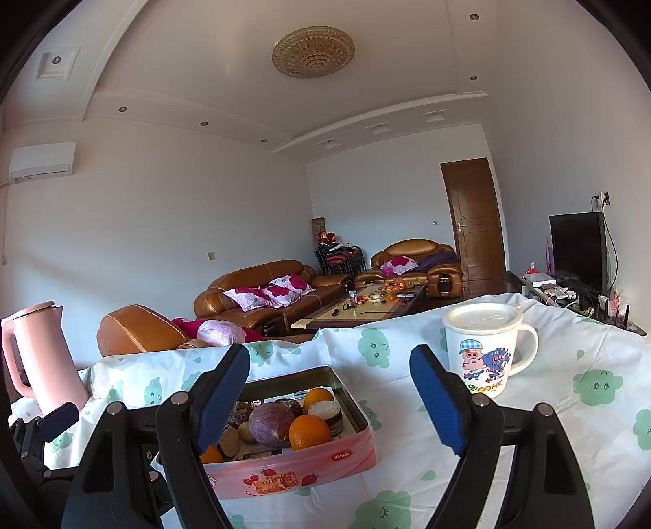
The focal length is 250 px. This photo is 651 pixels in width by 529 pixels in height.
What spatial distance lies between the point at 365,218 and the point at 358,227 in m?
0.220

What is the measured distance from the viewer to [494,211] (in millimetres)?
3505

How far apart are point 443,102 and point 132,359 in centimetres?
418.5

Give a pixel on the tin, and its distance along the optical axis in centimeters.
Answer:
(293, 468), 15.8 centimeters

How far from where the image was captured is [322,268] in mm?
4492

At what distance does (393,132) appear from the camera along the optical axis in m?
3.718

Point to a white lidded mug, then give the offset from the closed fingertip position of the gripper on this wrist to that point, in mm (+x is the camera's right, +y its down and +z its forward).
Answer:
(482, 350), offset (155, 35, 82)

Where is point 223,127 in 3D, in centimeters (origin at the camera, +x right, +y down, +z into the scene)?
(-145.2, -211.1, 276.0)

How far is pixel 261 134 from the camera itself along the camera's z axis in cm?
326.5

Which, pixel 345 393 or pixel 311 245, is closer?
pixel 345 393

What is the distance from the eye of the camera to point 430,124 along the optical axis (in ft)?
11.292

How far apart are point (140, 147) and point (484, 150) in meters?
5.118

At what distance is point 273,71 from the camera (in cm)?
190.7

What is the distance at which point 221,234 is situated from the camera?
2.978 metres

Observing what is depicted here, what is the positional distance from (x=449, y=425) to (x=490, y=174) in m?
4.713

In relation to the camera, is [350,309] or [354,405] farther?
[350,309]

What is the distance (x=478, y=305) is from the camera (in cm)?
27.6

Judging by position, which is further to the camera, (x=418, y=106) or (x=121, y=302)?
(x=418, y=106)

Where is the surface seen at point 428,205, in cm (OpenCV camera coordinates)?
(173.8, -129.9, 397.0)
